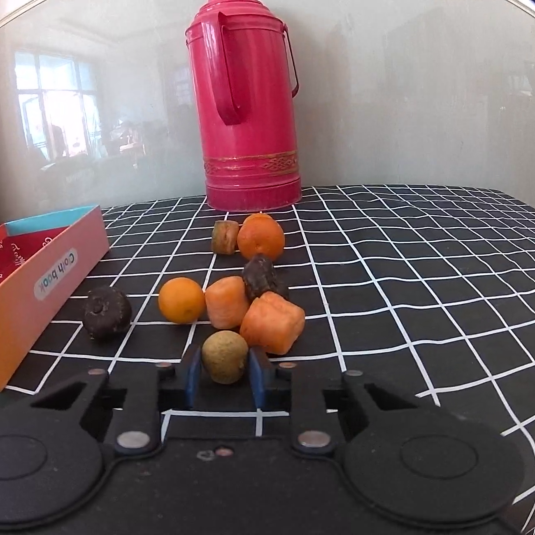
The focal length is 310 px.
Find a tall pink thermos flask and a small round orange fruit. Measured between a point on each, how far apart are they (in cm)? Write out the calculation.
Tall pink thermos flask: pixel (236, 40), depth ≈ 30.2 cm
Small round orange fruit: pixel (181, 296), depth ≈ 19.7 cm
Gap across the image ≈ 31.9 cm
Depth gap = 30.2 − 19.7 = 10.5 cm
Distance = √(gap across the image² + depth gap²) = √(31.9² + 10.5²) = 33.6 cm
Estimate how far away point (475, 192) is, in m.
0.442
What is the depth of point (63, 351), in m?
0.194
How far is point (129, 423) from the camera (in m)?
0.061
